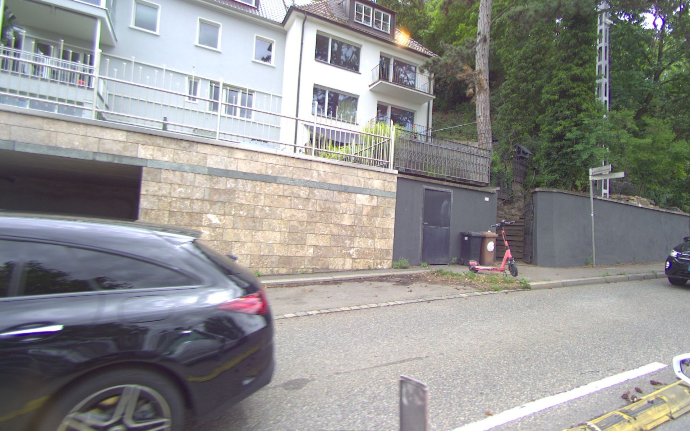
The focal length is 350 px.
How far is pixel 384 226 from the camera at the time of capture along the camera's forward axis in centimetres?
899

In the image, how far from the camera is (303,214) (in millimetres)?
8042

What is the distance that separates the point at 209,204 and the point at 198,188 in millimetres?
370

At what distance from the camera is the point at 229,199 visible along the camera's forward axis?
7326mm

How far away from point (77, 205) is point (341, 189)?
1021 centimetres

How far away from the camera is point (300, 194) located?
7.99 metres

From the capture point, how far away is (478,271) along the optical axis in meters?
8.47

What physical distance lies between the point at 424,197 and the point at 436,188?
1.50ft

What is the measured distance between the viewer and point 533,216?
34.4 ft

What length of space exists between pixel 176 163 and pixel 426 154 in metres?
6.30

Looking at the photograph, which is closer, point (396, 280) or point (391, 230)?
point (396, 280)

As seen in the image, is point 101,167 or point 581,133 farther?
point 581,133

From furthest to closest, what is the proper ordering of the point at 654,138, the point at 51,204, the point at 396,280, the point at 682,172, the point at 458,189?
the point at 682,172, the point at 654,138, the point at 51,204, the point at 458,189, the point at 396,280

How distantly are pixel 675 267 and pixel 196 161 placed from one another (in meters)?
11.0

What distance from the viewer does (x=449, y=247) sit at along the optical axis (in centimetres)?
1001

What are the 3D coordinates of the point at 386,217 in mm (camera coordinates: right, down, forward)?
(1003, -4, 9016)

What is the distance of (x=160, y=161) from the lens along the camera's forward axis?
22.1 ft

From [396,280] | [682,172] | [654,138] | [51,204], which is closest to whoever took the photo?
[396,280]

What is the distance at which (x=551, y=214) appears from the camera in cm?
1042

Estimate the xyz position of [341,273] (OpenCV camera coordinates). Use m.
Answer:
(-0.14, 1.22, 8.06)

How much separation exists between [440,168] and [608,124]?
5951 millimetres

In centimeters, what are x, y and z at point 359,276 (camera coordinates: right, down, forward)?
(26, 125, 788)
